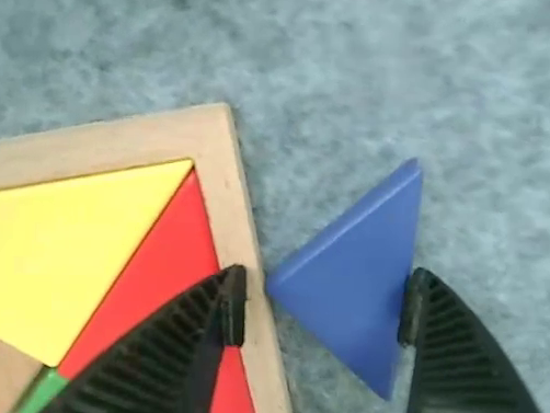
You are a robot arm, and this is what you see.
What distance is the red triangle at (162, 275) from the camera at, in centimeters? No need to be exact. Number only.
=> 12
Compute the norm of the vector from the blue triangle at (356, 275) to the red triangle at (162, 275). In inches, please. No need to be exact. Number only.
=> 2
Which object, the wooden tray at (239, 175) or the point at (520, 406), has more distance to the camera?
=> wooden tray at (239, 175)
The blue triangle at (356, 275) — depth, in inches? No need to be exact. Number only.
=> 5
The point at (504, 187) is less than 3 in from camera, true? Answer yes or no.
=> no
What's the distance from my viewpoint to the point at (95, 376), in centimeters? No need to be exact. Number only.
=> 8
